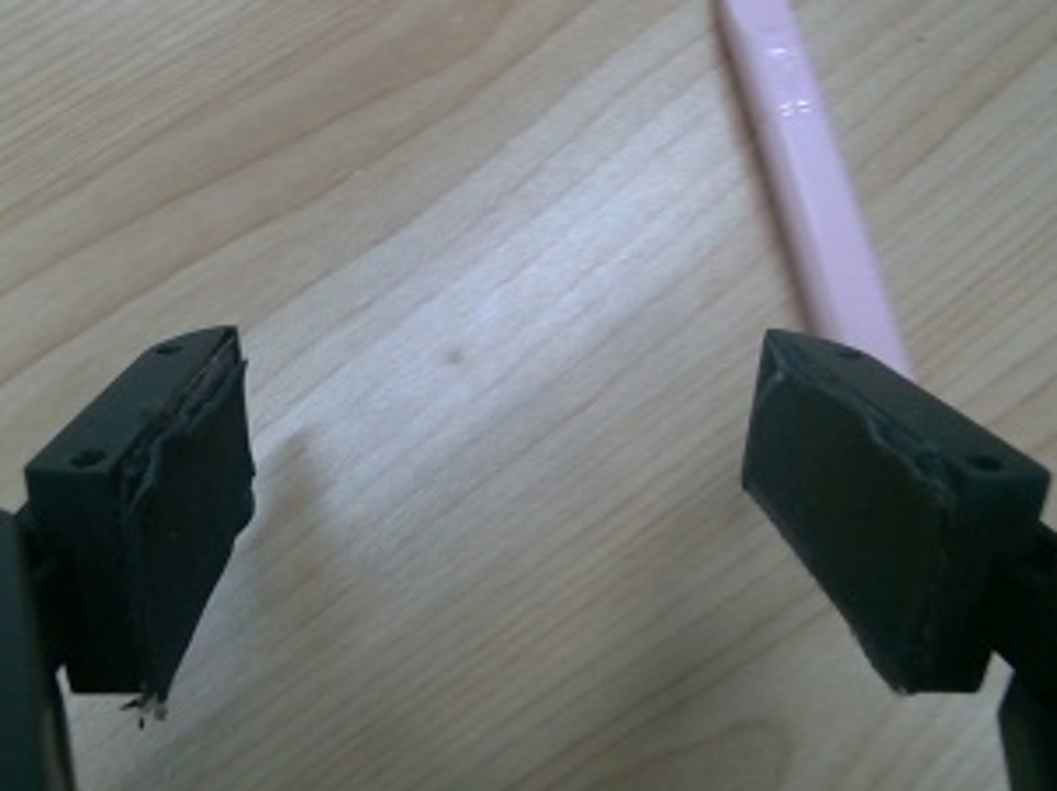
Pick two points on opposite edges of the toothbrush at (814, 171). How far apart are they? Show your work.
Real size ≈ 1.5 cm
Edge pixels: (771, 186), (844, 162)
Size in pixels = √((844 − 771)² + (186 − 162)²) = 77 px
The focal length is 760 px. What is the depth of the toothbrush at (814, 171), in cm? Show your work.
Distance from the camera = focal length × real size / size in pixels = 760 × 1.5 / 77 = 14.8 cm
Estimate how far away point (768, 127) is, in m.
0.144
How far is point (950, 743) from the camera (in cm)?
11.6
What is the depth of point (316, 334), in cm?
13.1
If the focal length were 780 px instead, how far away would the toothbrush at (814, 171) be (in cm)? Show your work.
Distance from the camera = focal length × real size / size in pixels = 780 × 1.5 / 77 = 15.2 cm
